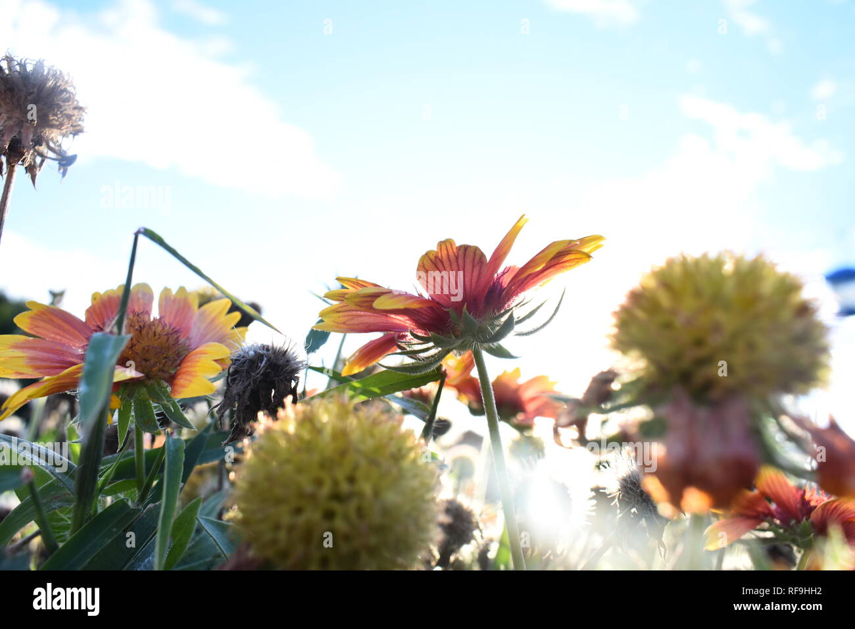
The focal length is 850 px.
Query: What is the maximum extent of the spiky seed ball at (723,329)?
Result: 3.1 cm
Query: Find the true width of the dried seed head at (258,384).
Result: 1.9 cm
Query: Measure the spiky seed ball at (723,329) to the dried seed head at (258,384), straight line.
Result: 12.4 cm
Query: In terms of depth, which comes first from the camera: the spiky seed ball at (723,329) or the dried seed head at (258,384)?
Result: the spiky seed ball
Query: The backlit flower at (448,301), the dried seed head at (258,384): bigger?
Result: the backlit flower
